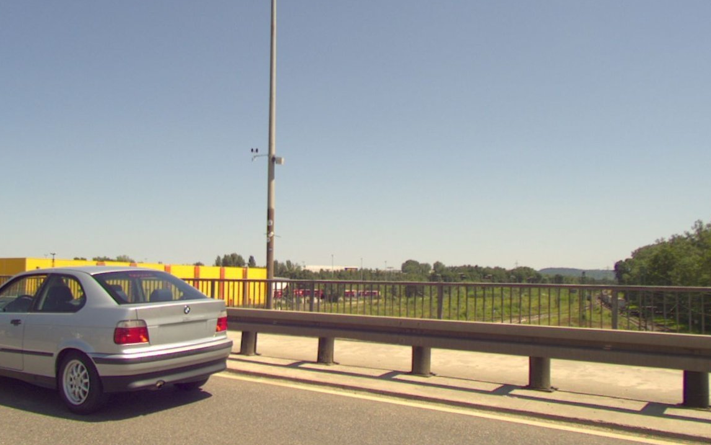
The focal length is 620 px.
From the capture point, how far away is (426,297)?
10394 millimetres

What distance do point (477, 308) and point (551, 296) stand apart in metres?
1.06

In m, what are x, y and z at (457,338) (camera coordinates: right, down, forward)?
(1.07, 1.21, 6.83)

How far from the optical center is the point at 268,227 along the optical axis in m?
12.3

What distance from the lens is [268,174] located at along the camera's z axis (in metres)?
12.4

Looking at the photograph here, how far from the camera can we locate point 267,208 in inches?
484

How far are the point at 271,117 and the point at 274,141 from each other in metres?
0.48

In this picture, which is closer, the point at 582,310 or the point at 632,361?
the point at 632,361

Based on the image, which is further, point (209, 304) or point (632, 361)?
point (632, 361)

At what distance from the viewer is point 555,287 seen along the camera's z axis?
9204 millimetres

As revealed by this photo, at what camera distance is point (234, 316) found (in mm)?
5566

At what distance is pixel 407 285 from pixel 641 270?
52.5 metres

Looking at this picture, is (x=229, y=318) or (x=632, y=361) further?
(x=632, y=361)

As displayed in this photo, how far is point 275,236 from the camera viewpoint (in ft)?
40.7

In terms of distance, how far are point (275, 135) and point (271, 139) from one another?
0.37ft

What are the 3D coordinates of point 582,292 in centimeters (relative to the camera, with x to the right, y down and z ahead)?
(309, 95, 909)

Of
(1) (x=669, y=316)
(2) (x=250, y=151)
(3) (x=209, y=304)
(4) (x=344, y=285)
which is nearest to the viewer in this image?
(3) (x=209, y=304)

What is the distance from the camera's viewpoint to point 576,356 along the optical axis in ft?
20.3

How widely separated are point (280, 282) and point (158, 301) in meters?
6.55

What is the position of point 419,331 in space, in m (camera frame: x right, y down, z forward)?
(0.70, 1.19, 7.11)

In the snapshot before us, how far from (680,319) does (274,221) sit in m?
6.98

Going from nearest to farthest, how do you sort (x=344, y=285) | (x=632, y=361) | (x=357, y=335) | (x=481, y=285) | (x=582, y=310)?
(x=632, y=361) → (x=357, y=335) → (x=582, y=310) → (x=481, y=285) → (x=344, y=285)

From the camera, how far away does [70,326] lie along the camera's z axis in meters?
5.43
